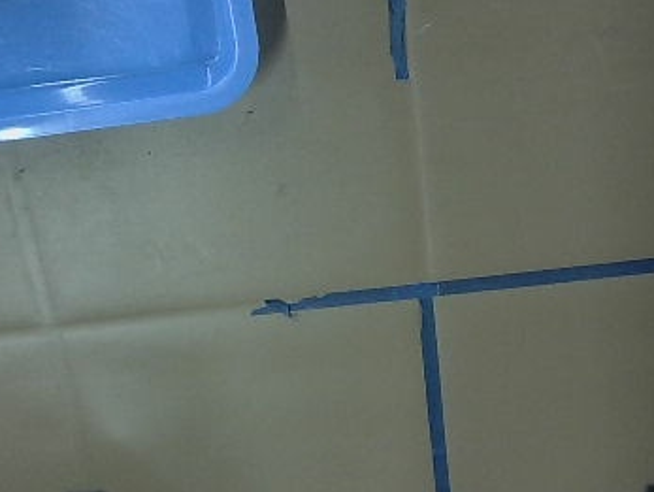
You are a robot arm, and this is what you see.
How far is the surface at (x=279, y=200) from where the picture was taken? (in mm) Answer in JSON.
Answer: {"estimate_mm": 541}
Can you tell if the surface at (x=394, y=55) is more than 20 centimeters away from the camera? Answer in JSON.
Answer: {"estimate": true}
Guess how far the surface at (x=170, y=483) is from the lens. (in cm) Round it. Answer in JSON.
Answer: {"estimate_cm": 63}
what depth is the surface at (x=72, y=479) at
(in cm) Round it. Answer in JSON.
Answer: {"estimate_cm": 63}
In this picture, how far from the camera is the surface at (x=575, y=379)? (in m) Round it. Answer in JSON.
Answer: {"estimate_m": 0.59}
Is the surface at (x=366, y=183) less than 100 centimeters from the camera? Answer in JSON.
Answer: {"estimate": true}
